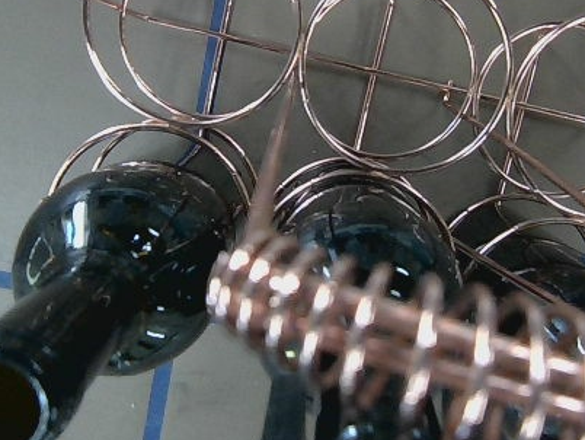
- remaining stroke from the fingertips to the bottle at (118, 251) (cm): 4
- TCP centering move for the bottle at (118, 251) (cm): left by 7; up by 3
